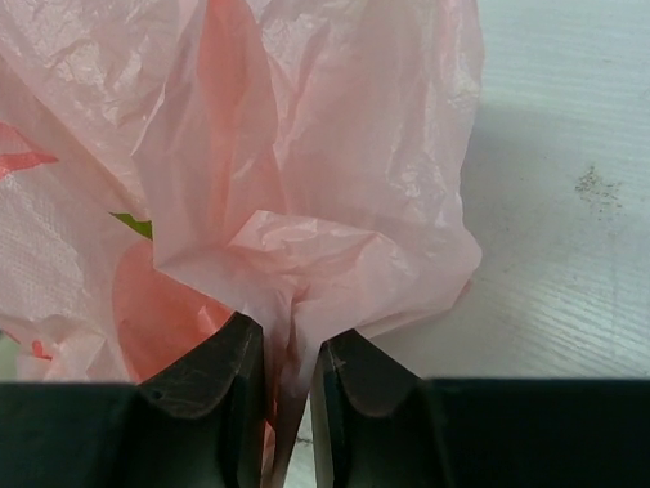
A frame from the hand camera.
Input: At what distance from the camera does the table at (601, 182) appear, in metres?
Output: about 0.205 m
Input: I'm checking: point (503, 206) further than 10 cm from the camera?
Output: yes
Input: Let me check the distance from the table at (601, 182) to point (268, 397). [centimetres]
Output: about 16.2 cm
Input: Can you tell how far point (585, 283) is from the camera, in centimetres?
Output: about 19.9 cm
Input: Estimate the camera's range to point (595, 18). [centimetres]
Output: about 22.2 cm
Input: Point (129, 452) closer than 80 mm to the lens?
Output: yes
